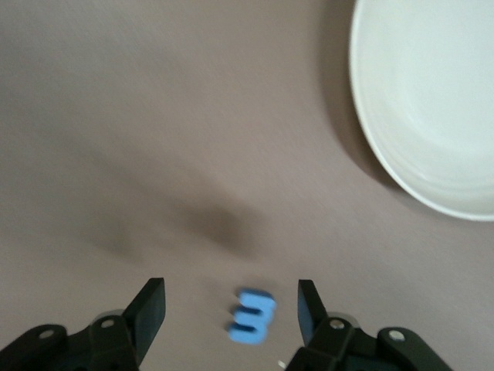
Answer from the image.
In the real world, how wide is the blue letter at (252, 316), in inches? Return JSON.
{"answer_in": 1.0}
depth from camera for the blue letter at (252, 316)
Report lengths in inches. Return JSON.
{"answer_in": 8.1}
